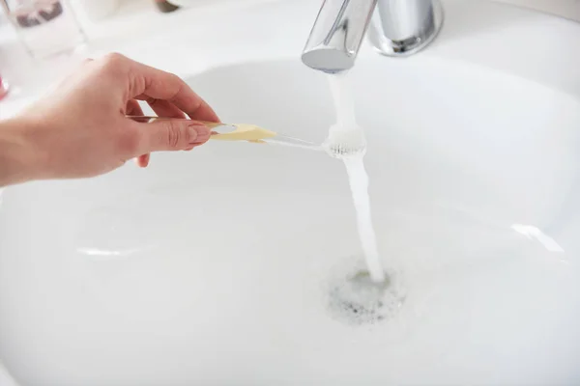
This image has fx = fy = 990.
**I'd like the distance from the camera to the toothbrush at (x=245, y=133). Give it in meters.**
0.752 meters

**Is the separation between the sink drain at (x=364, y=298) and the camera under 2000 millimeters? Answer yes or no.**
yes

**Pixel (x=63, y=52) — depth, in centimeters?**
90.1 centimeters

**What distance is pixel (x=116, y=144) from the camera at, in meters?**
0.687 meters

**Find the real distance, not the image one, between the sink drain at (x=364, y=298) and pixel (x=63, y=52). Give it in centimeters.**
35.2 centimeters

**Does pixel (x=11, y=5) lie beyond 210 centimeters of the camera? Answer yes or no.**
no

